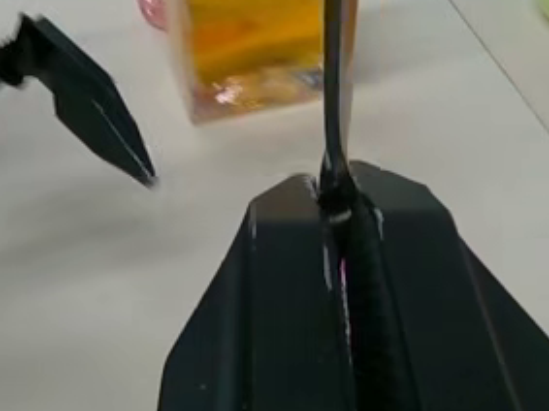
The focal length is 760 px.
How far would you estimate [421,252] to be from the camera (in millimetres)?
73

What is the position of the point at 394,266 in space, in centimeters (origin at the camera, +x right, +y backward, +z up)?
(1.1, -7.1, -0.5)

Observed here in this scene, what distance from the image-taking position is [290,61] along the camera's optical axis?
0.391 meters

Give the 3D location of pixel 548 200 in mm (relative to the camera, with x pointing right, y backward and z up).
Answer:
(133, -374, 3)

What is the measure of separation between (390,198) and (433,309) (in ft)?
0.054

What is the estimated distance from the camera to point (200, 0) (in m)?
0.349

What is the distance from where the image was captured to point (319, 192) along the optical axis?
3.40 inches

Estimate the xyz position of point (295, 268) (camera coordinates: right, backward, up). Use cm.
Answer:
(0.2, -7.0, -0.6)

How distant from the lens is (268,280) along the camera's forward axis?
0.069 m

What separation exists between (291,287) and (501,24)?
43.2cm

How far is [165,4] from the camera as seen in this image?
390 mm

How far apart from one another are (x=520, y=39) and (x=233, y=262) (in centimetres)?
41.9

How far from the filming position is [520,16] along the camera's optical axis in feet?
1.524

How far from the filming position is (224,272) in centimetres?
7.5

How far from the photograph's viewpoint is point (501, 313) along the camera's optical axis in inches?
2.77
